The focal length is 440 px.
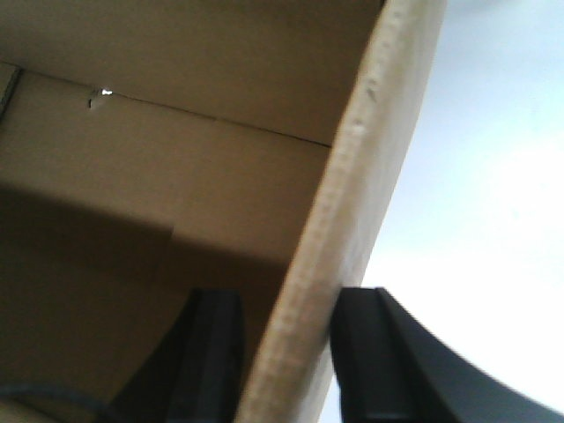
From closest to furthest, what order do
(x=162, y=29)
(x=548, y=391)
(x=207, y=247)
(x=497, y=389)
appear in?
(x=497, y=389) → (x=162, y=29) → (x=207, y=247) → (x=548, y=391)

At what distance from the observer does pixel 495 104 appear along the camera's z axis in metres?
0.545

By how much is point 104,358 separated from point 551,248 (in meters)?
0.438

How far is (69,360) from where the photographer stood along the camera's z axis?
316 mm

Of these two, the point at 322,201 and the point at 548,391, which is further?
the point at 548,391

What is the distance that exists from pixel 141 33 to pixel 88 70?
0.324ft

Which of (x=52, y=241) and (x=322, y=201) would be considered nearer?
(x=322, y=201)

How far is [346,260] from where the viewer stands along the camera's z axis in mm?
103

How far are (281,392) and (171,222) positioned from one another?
0.277 metres

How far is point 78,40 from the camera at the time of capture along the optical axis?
0.302 meters

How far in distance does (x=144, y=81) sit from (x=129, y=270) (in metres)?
0.144

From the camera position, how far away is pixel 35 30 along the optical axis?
0.307 m

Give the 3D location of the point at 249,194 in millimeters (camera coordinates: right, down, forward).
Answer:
(-25, -2, 344)

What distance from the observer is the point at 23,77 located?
390 millimetres

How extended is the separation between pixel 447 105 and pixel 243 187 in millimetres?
329

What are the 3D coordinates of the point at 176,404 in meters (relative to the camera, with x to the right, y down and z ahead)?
(-0.017, 0.033, 0.070)

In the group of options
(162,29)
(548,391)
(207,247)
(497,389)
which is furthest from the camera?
(548,391)

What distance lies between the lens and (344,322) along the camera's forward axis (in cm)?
9.2

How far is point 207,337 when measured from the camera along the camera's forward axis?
0.089 meters

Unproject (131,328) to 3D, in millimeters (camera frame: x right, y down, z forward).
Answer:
(-110, 96, 322)

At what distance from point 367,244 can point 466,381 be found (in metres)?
0.103

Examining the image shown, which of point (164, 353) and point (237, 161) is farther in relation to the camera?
point (237, 161)

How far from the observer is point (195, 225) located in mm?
341
